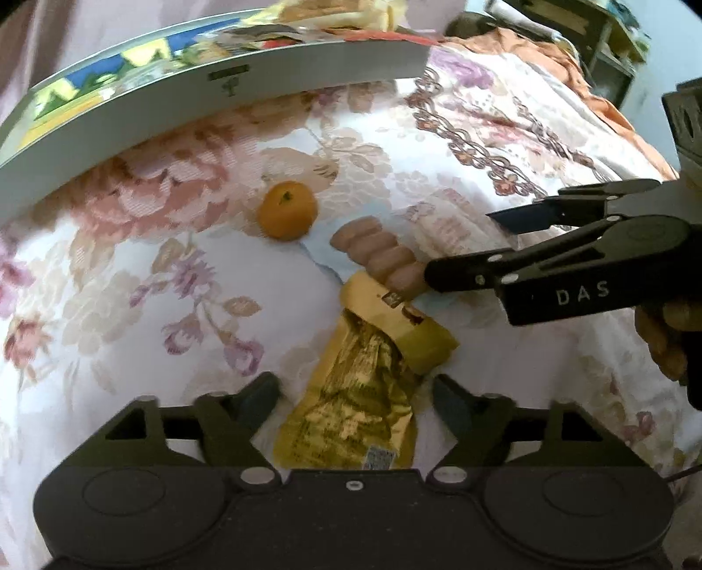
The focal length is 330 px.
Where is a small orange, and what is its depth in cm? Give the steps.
Position in the image: (286, 216)
Edge pixels: (272, 238), (304, 184)
Apparent size = √((304 - 272)² + (238 - 184)²) = 63 px
Actual size ≈ 3.8 cm
Distance = focal length · actual size / apparent size = 330 · 3.8 / 63 = 19.9 cm
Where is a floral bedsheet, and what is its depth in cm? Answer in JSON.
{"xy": [142, 279], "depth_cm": 16.8}
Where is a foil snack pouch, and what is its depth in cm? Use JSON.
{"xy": [354, 416], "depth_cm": 13.5}
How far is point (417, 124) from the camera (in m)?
0.285
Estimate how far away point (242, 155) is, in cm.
21.1
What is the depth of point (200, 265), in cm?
18.0
